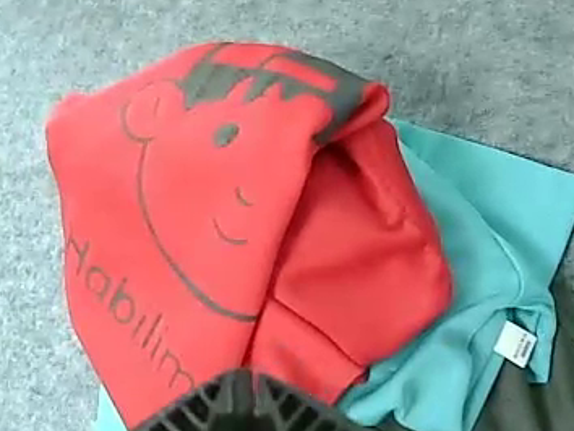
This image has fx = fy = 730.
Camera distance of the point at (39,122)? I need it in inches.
Approx. 16.9 in
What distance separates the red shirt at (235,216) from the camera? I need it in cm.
Approx. 23.8 cm
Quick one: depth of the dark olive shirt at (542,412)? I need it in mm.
Approx. 276 mm
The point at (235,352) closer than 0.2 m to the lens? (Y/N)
N
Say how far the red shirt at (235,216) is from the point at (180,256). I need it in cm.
Approx. 2.7 cm
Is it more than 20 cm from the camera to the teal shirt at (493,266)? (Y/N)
Y
